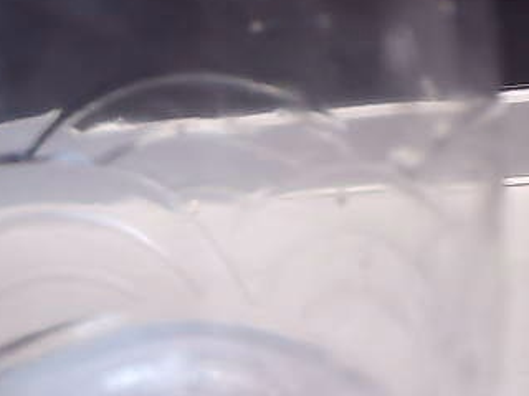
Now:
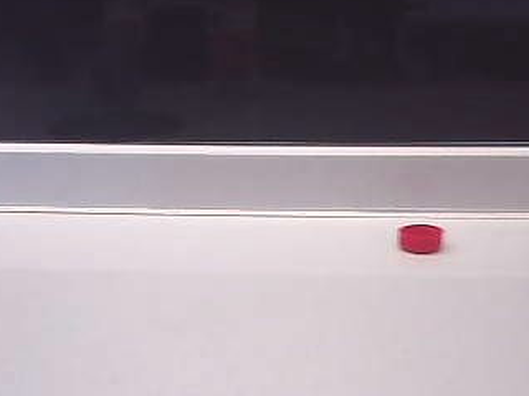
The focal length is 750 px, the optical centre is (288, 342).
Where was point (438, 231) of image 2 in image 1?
out of view
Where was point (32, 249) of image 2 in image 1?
[294, 262]
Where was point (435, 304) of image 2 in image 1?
out of view
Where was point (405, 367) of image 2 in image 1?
out of view
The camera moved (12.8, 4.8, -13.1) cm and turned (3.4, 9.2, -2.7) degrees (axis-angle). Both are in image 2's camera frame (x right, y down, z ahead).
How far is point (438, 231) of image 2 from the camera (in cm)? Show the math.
In image 1: out of view, so can't triangulate
Estimated depth ≈ 56.9 cm
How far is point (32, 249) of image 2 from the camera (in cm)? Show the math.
In image 1: (294, 262)
Lens distortion: small
With the camera's turn undone = (294, 262) rotated by (-3.4, -9.2, 2.7) degrees = (176, 304)
Shift in x = 176 − 32 = 144 px
Pixels from centre = 176 − 288 = -112 px
Depth = (focal length × move right − pixels from centre × move ahead) / shift = (750 × 12.8 − (-112) × (-13.1)) / 144 = (9600 − 1467.2) / 144 = 8132.8 / 144 = 56.5 cm
